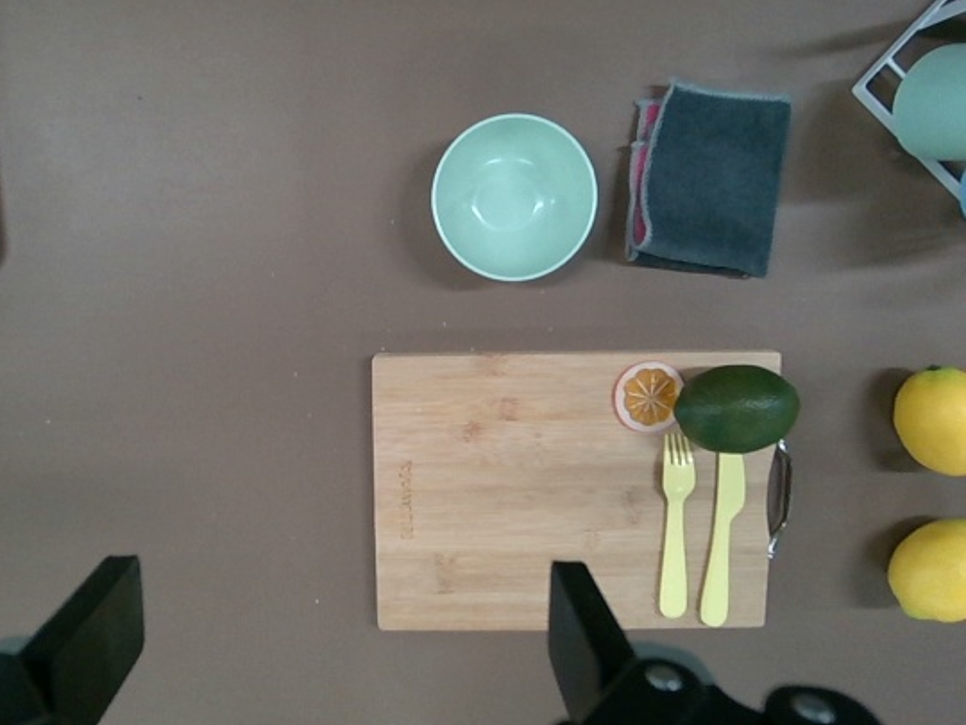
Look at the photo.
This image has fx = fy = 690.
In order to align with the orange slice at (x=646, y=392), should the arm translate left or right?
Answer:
right
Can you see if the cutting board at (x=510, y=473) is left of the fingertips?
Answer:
No.
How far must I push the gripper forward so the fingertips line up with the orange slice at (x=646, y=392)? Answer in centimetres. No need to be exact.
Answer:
39
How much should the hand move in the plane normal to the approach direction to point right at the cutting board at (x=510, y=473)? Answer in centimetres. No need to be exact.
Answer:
11 right; 11 down
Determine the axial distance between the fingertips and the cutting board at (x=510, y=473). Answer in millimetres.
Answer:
397
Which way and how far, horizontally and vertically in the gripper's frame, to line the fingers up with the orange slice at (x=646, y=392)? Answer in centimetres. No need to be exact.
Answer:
21 right; 4 down
